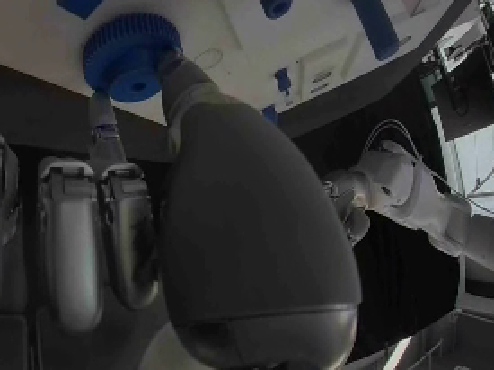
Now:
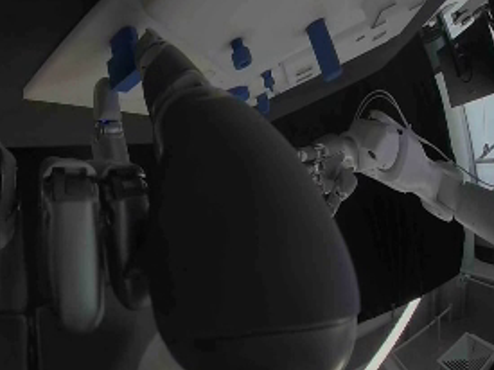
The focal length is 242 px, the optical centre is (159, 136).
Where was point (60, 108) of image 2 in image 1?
[12, 81]
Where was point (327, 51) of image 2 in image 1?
[377, 17]
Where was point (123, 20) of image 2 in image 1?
out of view
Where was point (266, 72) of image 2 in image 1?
[282, 71]
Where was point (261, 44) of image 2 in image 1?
[294, 0]
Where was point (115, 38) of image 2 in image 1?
out of view
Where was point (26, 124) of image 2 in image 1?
out of view
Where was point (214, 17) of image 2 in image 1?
out of view
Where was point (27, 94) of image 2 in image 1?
out of view
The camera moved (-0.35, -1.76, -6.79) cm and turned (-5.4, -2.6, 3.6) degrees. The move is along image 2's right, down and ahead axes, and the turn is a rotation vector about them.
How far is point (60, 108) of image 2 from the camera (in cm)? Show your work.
Match in image 1: (12, 81)
Lens distortion: too large to triangulate
Depth ≈ 21.8 cm
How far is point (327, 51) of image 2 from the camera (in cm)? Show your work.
Match in image 1: (377, 17)
Lens distortion: too large to triangulate
Depth ≈ 15.2 cm
